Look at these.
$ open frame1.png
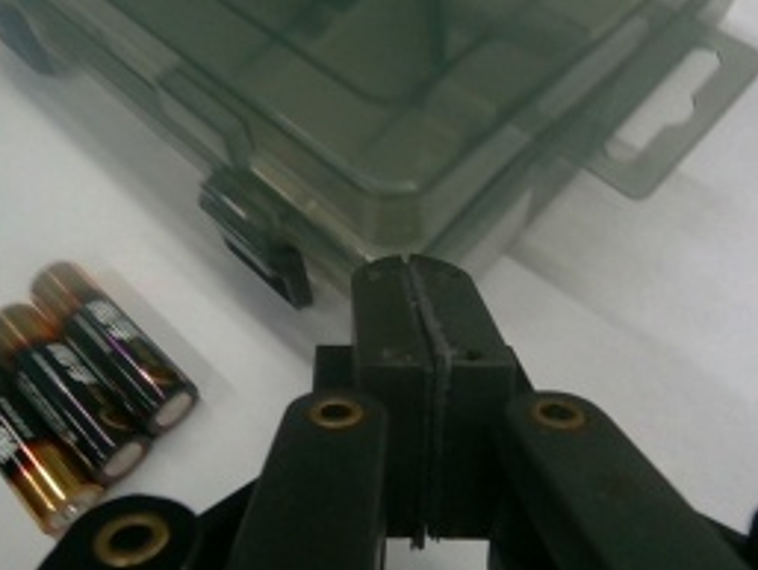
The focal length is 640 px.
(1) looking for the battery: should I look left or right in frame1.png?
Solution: left
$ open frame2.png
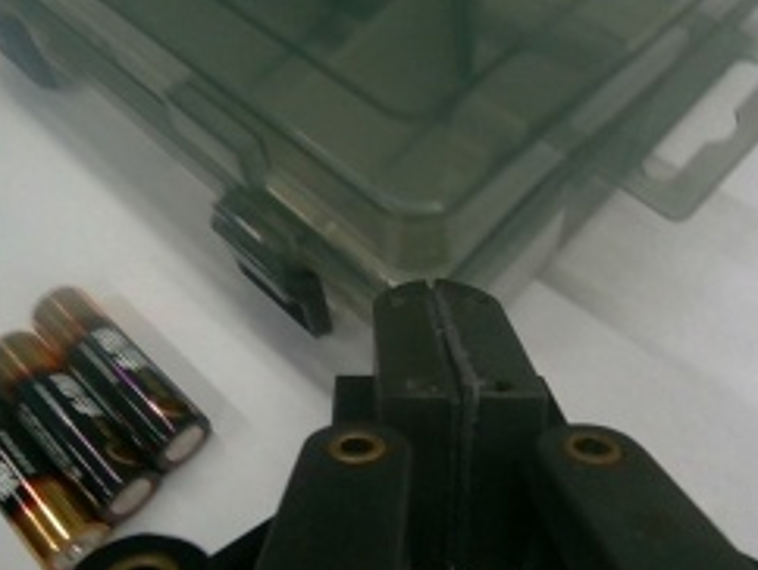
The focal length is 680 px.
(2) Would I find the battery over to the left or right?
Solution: left
